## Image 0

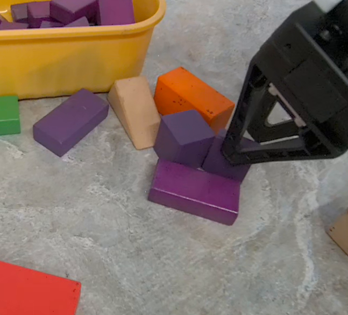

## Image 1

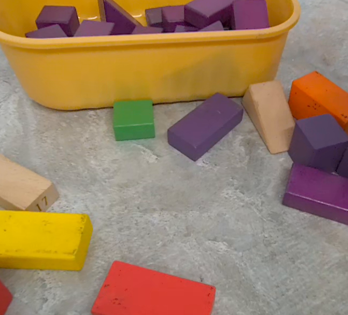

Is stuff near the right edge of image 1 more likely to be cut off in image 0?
no
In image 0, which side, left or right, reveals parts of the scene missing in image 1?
right
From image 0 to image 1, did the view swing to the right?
no
